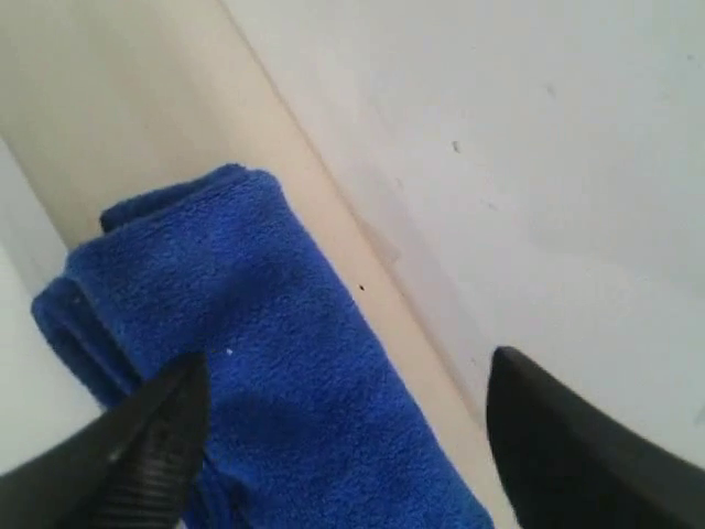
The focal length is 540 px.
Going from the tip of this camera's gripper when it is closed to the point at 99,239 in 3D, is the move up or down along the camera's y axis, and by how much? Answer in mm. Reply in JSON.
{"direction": "up", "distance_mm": 32}

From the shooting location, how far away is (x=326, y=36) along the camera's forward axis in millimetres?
193

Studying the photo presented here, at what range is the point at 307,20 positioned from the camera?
198mm

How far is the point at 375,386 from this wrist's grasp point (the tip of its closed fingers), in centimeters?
3.9

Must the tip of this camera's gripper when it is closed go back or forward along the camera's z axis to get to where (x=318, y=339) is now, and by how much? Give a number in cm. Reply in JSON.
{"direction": "forward", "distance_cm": 3.4}

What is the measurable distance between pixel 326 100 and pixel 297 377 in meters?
0.112

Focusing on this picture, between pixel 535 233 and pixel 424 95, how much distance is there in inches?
2.14

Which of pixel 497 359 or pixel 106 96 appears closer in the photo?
pixel 497 359

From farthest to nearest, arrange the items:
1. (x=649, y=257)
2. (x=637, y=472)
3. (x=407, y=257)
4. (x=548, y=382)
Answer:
1. (x=407, y=257)
2. (x=649, y=257)
3. (x=548, y=382)
4. (x=637, y=472)

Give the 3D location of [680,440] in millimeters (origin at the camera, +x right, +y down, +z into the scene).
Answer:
(93, 56, 154)

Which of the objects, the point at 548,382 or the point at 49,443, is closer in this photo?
the point at 548,382

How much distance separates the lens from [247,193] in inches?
6.28

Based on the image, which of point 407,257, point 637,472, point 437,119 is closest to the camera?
point 637,472

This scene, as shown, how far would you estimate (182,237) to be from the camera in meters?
0.147

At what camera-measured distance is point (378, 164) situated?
0.672ft

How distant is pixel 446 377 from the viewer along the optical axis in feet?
0.721

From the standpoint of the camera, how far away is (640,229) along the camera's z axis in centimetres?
13.6

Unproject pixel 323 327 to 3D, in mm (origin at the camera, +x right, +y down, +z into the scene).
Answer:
(-8, 25, 156)

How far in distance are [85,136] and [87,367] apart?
3.35 inches

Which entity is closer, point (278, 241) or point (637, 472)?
point (637, 472)

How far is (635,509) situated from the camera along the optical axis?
66 millimetres

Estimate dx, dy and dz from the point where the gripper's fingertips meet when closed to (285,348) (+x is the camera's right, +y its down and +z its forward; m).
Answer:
(-0.017, -0.003, 0.029)

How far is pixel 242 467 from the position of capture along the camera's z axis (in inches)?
5.44

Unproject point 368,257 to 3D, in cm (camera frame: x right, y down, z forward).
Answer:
(0.7, 0.6, 22.2)

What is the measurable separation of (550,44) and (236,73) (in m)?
0.135

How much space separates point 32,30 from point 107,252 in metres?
0.107
